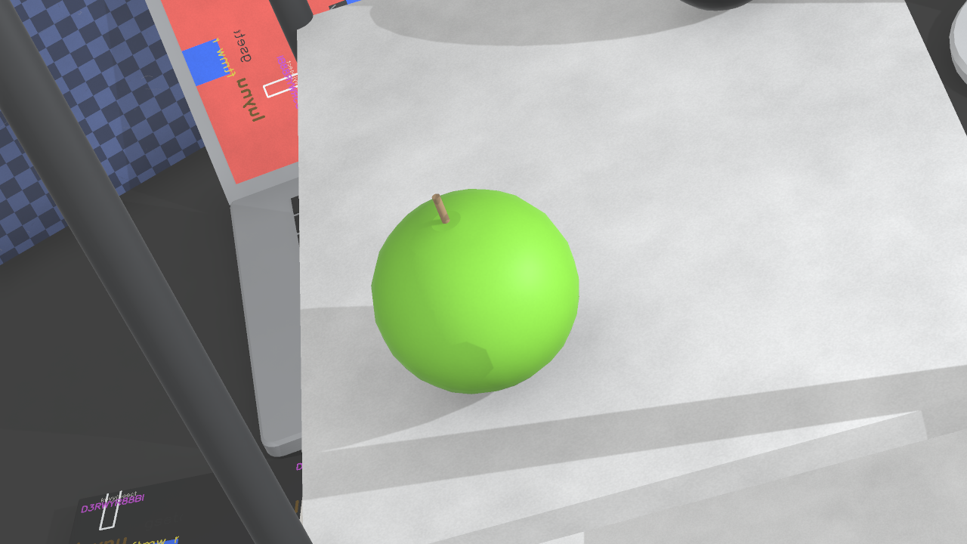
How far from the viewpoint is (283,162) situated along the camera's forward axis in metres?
1.21

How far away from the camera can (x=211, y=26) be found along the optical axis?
1.19m

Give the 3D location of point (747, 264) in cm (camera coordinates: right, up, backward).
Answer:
(8.6, 0.2, -63.1)

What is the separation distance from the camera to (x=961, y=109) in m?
1.09

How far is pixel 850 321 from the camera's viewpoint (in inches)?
23.54

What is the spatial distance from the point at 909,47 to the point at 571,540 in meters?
0.34

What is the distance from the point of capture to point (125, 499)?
1.05 m

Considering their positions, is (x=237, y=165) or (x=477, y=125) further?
(x=237, y=165)

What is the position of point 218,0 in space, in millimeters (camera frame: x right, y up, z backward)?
(-161, 165, -1184)

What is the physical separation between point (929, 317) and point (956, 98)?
539mm

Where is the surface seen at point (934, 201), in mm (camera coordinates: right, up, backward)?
(145, 23, -626)

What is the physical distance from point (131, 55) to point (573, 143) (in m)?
0.60

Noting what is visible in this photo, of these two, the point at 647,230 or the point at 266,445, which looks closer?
the point at 647,230

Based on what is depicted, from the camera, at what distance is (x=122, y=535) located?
1.03 meters

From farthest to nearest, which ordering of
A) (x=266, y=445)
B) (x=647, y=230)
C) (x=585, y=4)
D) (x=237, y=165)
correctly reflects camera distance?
(x=237, y=165)
(x=266, y=445)
(x=585, y=4)
(x=647, y=230)

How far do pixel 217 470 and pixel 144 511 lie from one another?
19.86 inches

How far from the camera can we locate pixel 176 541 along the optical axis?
101.2cm

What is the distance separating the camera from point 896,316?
594mm

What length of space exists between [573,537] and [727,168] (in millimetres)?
310

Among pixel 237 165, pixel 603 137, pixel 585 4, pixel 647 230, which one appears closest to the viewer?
pixel 647 230

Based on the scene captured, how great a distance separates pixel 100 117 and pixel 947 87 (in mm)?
529

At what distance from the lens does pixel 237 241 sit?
118.5cm
